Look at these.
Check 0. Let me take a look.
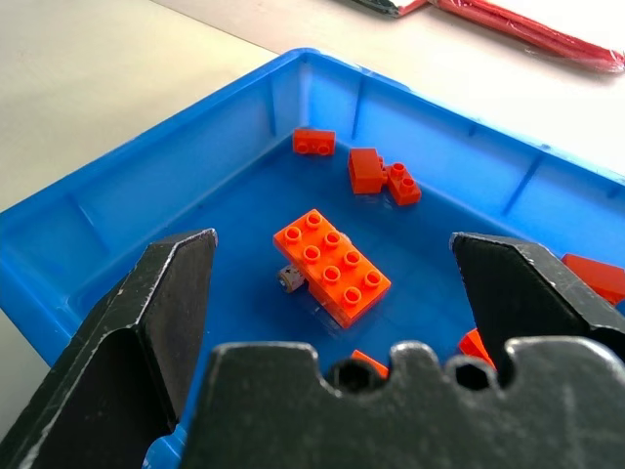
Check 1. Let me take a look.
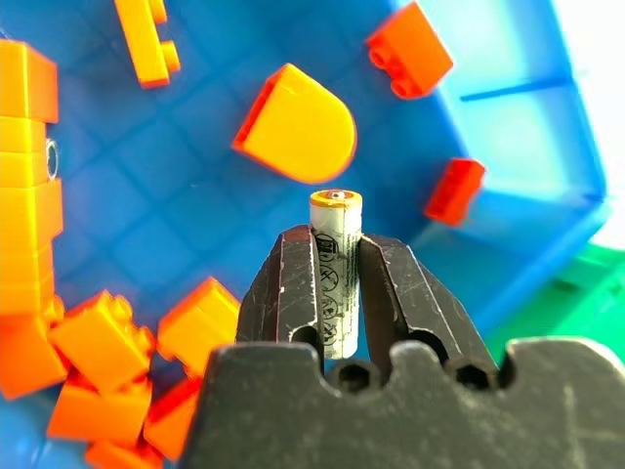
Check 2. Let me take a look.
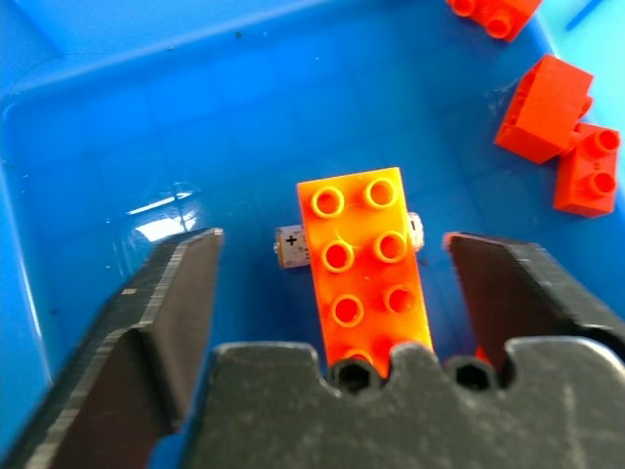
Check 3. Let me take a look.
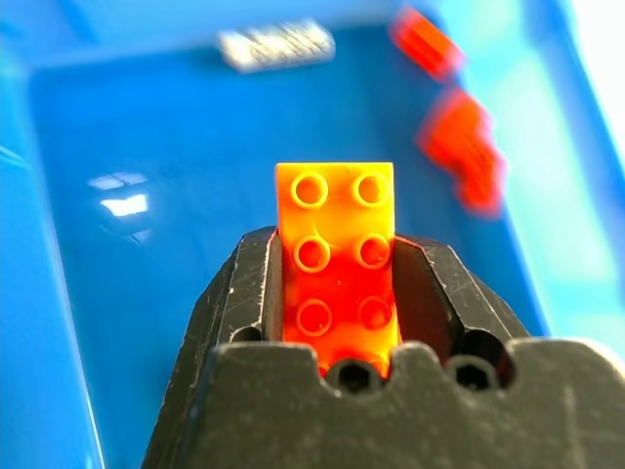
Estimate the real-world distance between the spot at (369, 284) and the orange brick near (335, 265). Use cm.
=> 1.0 cm.
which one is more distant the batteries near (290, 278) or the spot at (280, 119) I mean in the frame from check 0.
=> The spot at (280, 119).
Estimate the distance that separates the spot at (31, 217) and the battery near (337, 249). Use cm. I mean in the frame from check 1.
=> 9.5 cm.
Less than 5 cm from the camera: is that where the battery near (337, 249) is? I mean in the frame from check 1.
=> No.
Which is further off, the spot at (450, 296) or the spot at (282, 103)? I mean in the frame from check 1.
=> The spot at (282, 103).
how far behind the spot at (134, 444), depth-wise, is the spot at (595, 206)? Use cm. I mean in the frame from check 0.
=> 14.8 cm.
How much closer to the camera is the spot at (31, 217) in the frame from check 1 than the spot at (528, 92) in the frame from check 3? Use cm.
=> 6.6 cm.
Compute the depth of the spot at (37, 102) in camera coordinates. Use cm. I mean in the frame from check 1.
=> 11.9 cm.
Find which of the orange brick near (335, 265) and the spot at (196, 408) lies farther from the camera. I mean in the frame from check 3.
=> The orange brick near (335, 265).
